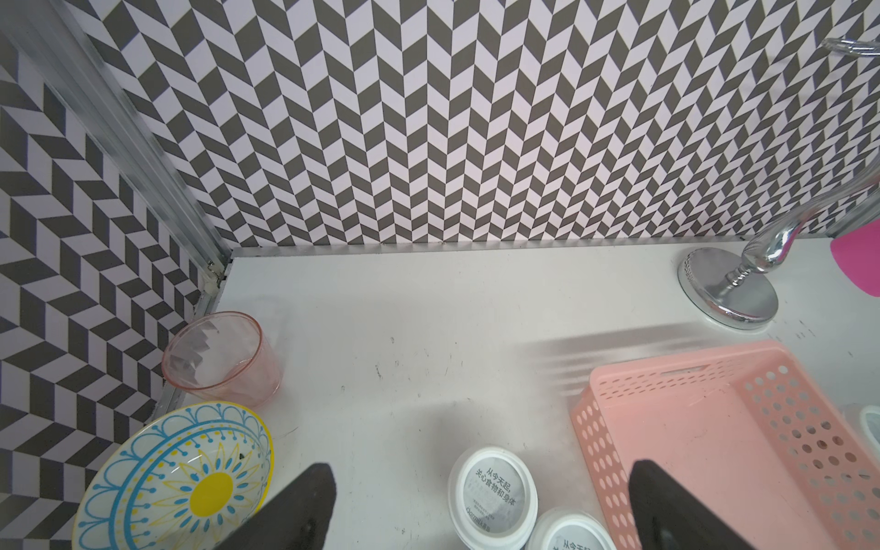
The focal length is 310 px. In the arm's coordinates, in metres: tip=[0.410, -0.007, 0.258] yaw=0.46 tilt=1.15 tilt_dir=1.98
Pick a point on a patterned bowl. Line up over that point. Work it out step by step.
Patterned bowl: pixel (175, 480)
Where the gripper would land: (430, 525)
Gap right in the image ≈ -0.222 m
Gap up in the image ≈ 0.029 m
Image right, in the arm's axes = (cos(yaw), sin(yaw)) = (cos(0.46), sin(0.46)) = (0.896, 0.444)
Image up, in the arm's axes = (-sin(yaw), cos(yaw)) = (-0.444, 0.896)
Move = gap right × image right + gap up × image up = -0.222 × (0.896, 0.444) + 0.029 × (-0.444, 0.896) = (-0.212, -0.073) m
Goal = tip + move = (0.410, -0.007) + (-0.212, -0.073) = (0.198, -0.080) m
Length of the move = √((-0.212)² + (-0.073)²) = 0.224 m
Lined up already (within 0.02 m)? 0.224 ≥ 0.02, so no
